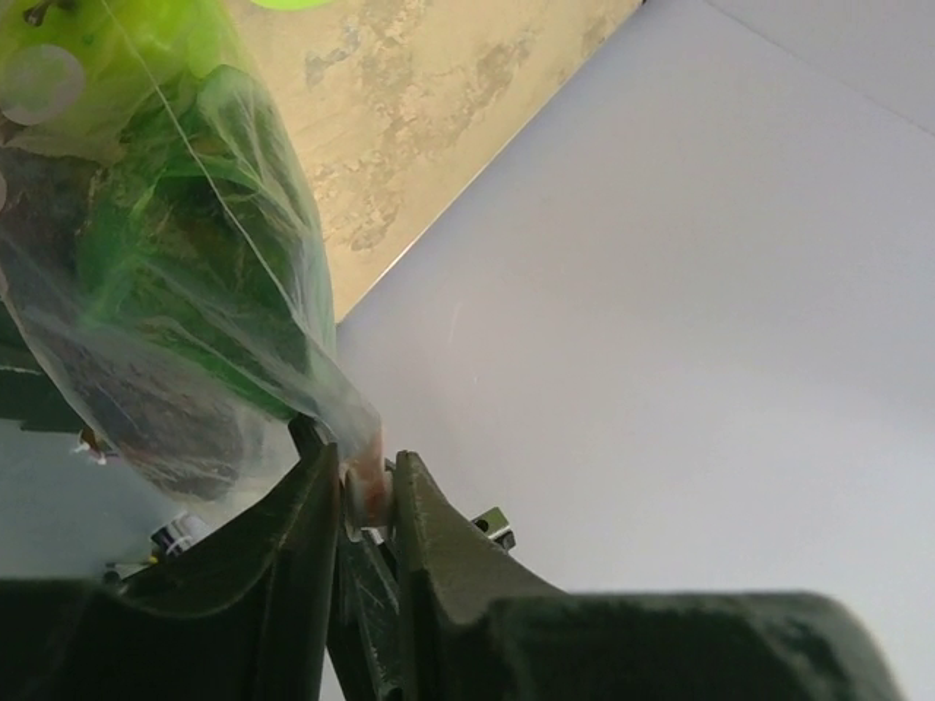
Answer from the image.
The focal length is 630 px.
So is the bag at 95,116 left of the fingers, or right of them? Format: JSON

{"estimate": "left"}

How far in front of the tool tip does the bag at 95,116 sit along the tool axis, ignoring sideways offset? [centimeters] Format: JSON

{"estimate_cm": 7.8}

